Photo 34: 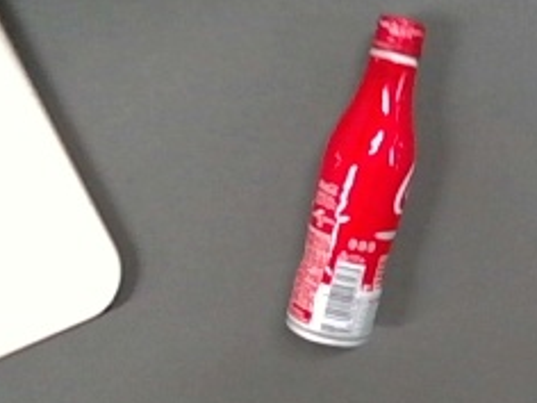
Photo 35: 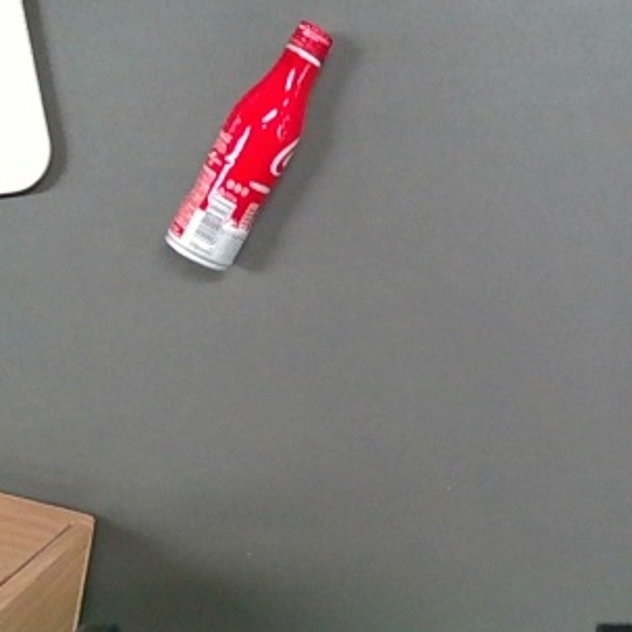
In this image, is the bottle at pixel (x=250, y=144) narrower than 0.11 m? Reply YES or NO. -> YES.
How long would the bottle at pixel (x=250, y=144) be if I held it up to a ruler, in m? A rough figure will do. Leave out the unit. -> 0.19
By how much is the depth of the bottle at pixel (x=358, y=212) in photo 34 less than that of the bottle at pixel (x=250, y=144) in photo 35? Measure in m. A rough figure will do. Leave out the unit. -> 0.08
